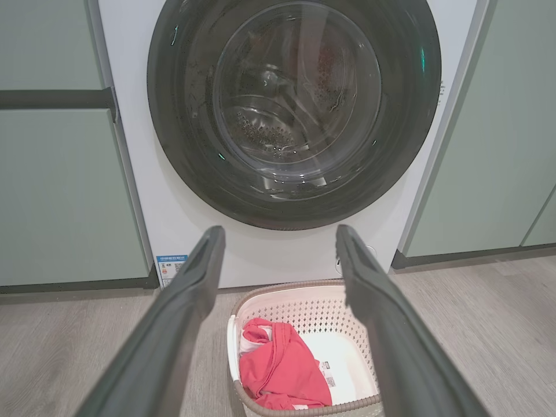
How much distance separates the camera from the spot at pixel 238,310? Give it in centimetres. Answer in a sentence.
The depth of the spot at pixel 238,310 is 53.3 centimetres.
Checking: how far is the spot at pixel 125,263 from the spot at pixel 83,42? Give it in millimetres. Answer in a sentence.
The real-world distance between the spot at pixel 125,263 and the spot at pixel 83,42 is approximately 442 millimetres.
